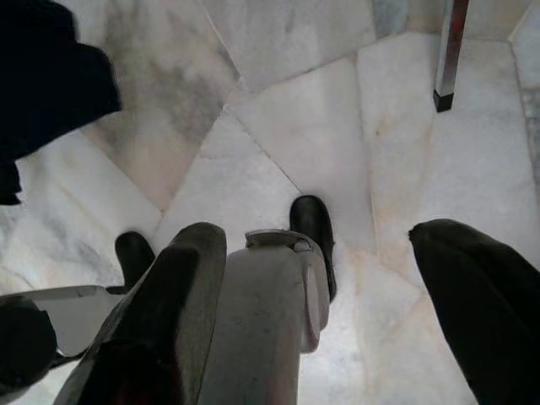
Along the optical axis, what's the offset from the spot at (537, 283) to the spot at (206, 45)?
=> ~0.558 meters
How far is the spot at (257, 121) from where the picture was taken?
=> ~0.615 meters
Depth reading at the spot at (245, 153)?
=> ~0.624 meters
